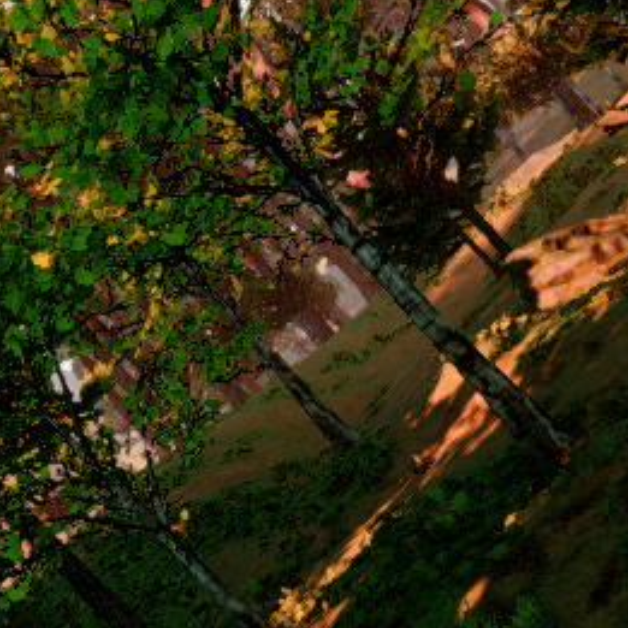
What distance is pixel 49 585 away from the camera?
17940 millimetres

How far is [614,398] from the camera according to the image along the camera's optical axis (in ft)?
25.9

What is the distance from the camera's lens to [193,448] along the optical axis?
6.20 m

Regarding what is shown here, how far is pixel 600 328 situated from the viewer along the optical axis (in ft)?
33.8

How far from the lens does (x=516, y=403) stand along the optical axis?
25.3 feet

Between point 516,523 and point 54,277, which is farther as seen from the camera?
point 516,523

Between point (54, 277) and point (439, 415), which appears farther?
point (439, 415)

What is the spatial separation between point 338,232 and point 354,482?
7.25 meters

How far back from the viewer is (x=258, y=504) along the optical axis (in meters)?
17.5

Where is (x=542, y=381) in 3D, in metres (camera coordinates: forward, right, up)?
(10.44, 2.92, -0.97)

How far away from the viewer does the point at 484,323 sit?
20.4 meters

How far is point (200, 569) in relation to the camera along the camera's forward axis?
702 cm

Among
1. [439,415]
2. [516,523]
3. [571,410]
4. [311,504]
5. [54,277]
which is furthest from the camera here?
[311,504]

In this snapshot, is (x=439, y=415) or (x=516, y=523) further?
(x=439, y=415)

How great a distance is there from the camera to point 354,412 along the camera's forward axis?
87.5 feet

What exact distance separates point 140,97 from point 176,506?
1799 centimetres

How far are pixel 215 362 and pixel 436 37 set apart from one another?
41.9m

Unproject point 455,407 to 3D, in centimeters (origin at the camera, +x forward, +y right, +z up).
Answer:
(1226, 217, -154)

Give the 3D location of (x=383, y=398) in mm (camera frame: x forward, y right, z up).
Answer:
(24450, 2111, -2779)

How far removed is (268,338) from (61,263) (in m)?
64.8

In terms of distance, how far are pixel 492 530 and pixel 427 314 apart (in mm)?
2151

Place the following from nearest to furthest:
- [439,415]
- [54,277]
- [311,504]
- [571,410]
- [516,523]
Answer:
1. [54,277]
2. [516,523]
3. [571,410]
4. [439,415]
5. [311,504]

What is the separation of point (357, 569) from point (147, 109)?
20.3 feet
